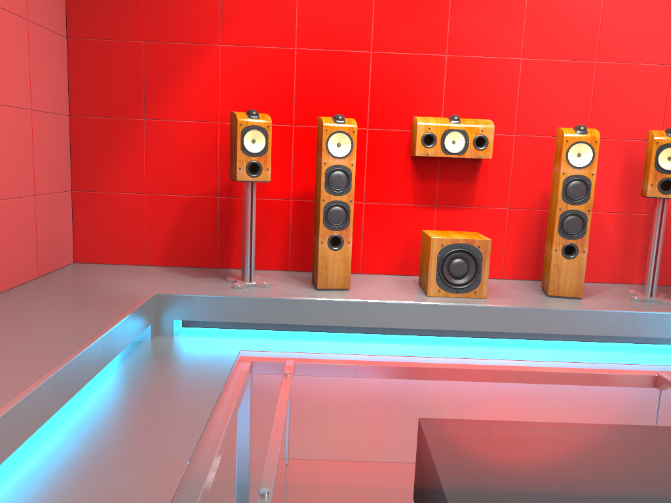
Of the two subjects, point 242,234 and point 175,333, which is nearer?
point 175,333

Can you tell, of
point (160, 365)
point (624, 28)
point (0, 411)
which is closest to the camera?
point (0, 411)

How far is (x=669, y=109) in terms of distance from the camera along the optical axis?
3.92 meters

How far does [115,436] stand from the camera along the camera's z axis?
2144mm

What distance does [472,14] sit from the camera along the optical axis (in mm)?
3809

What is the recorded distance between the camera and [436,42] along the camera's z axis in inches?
151

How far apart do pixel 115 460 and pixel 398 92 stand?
2854mm

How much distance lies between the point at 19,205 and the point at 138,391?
148cm

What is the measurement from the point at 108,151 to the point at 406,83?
2.06m

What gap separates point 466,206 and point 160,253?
84.7 inches

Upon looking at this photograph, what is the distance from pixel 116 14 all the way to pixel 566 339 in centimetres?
353

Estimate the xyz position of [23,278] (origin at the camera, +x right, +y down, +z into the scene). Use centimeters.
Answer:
(-181, 15, 337)

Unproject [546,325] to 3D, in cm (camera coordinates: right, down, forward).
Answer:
(121, 42, 333)

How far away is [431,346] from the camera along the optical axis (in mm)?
3349

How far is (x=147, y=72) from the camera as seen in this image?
3.85 m

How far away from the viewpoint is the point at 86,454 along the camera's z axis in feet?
6.59

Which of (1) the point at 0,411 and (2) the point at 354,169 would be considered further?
(2) the point at 354,169

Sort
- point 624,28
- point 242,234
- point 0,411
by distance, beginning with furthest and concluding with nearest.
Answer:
point 624,28 → point 242,234 → point 0,411

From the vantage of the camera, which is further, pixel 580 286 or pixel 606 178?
pixel 606 178

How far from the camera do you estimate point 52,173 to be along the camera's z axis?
3678 millimetres

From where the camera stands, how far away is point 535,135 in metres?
3.94

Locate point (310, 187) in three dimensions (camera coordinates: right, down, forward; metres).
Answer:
(-0.17, -0.44, 3.98)

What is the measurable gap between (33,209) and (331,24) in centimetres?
219
